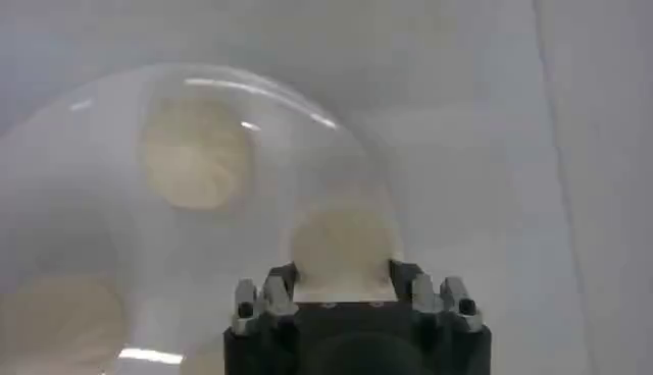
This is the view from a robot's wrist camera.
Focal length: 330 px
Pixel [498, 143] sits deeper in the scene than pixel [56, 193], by 11.2 cm.
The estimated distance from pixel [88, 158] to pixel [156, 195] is 5.1 cm.
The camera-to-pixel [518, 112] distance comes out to 35.0 cm.
